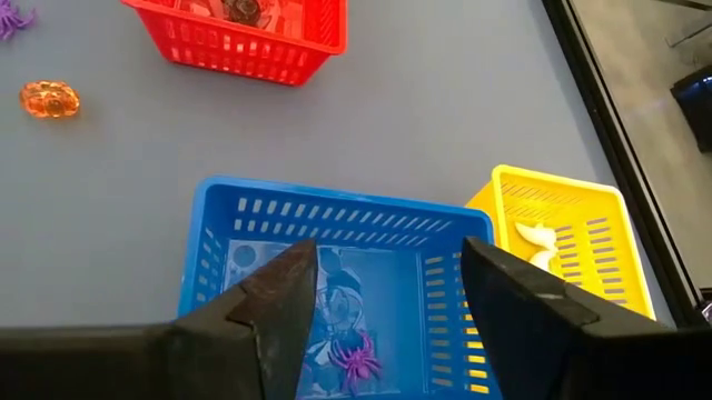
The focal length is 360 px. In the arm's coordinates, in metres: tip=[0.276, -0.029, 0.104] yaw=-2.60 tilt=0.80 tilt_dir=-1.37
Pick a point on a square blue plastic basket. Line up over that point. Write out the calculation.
Square blue plastic basket: pixel (335, 291)
Where the gripper would land: (308, 299)
Gap right in the picture ~ 0.016 m
Gap up in the picture ~ 0.005 m
Picture right, in the arm's axes = (cos(yaw), sin(yaw)) = (cos(-2.60), sin(-2.60)) = (-0.857, -0.516)
Picture up, in the arm's axes = (-sin(yaw), cos(yaw)) = (0.516, -0.857)
Move = gap right * picture right + gap up * picture up = 0.016 * (-0.857, -0.516) + 0.005 * (0.516, -0.857) = (-0.011, -0.013) m
Goal = tip + move = (0.276, -0.029) + (-0.011, -0.013) = (0.265, -0.042) m
Length of the move = sqrt((-0.011)**2 + (-0.013)**2) = 0.017 m
Lined up already (within 0.02 m)? 0.017 < 0.02, so yes
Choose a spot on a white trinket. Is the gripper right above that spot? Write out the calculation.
White trinket: pixel (540, 238)
Where the gripper would land: (308, 299)
Gap right in the picture ~ 0.173 m
Gap up in the picture ~ 0.051 m
Picture right, in the arm's axes = (cos(yaw), sin(yaw)) = (cos(-2.60), sin(-2.60)) = (-0.857, -0.516)
Picture up, in the arm's axes = (-sin(yaw), cos(yaw)) = (0.516, -0.857)
Move = gap right * picture right + gap up * picture up = 0.173 * (-0.857, -0.516) + 0.051 * (0.516, -0.857) = (-0.122, -0.133) m
Goal = tip + move = (0.276, -0.029) + (-0.122, -0.133) = (0.154, -0.162) m
Length of the move = sqrt((-0.122)**2 + (-0.133)**2) = 0.180 m
Lined up (within 0.02 m)? 0.180 >= 0.02, so no
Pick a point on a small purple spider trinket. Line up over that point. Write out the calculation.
Small purple spider trinket: pixel (354, 358)
Where the gripper would land: (308, 299)
Gap right in the picture ~ 0.027 m
Gap up in the picture ~ -0.031 m
Picture right, in the arm's axes = (cos(yaw), sin(yaw)) = (cos(-2.60), sin(-2.60)) = (-0.857, -0.516)
Picture up, in the arm's axes = (-sin(yaw), cos(yaw)) = (0.516, -0.857)
Move = gap right * picture right + gap up * picture up = 0.027 * (-0.857, -0.516) + (-0.031) * (0.516, -0.857) = (-0.039, 0.013) m
Goal = tip + move = (0.276, -0.029) + (-0.039, 0.013) = (0.237, -0.016) m
Length of the move = sqrt((-0.039)**2 + 0.013**2) = 0.041 m
Lined up already (within 0.02 m)? 0.041 >= 0.02, so no
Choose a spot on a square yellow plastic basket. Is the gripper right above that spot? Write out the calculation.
Square yellow plastic basket: pixel (567, 235)
Where the gripper would land: (308, 299)
Gap right in the picture ~ 0.198 m
Gap up in the picture ~ 0.055 m
Picture right, in the arm's axes = (cos(yaw), sin(yaw)) = (cos(-2.60), sin(-2.60)) = (-0.857, -0.516)
Picture up, in the arm's axes = (-sin(yaw), cos(yaw)) = (0.516, -0.857)
Move = gap right * picture right + gap up * picture up = 0.198 * (-0.857, -0.516) + 0.055 * (0.516, -0.857) = (-0.141, -0.149) m
Goal = tip + move = (0.276, -0.029) + (-0.141, -0.149) = (0.135, -0.178) m
Length of the move = sqrt((-0.141)**2 + (-0.149)**2) = 0.205 m
Lined up (within 0.02 m)? 0.205 >= 0.02, so no
